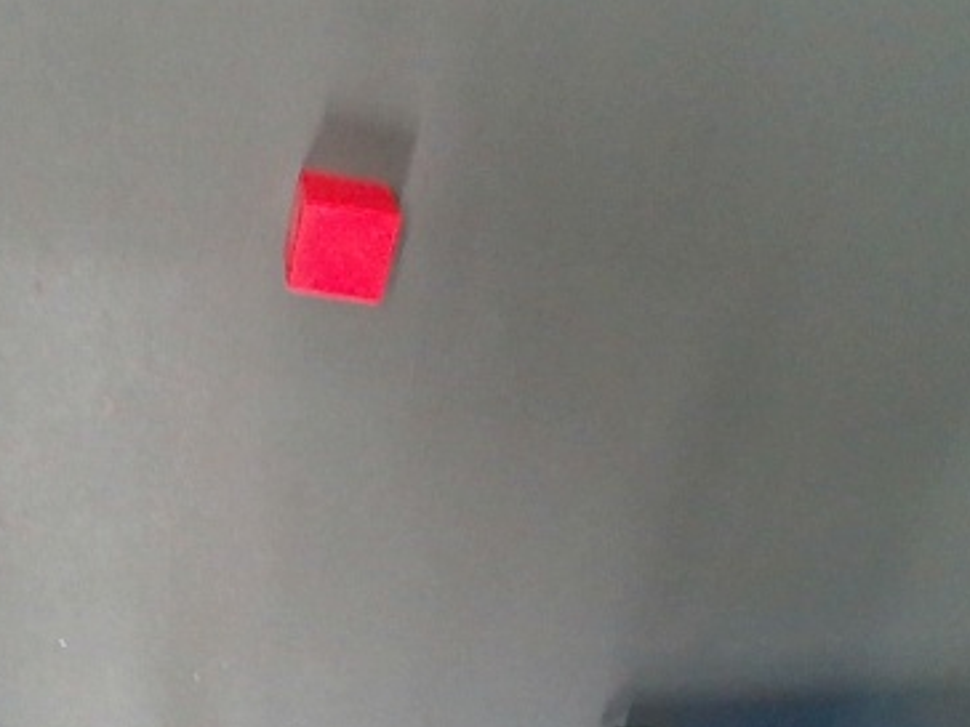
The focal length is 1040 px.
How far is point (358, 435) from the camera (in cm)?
45.8
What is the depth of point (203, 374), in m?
0.43
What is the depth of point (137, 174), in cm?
38.4
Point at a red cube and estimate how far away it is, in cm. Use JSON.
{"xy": [342, 233], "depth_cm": 36.9}
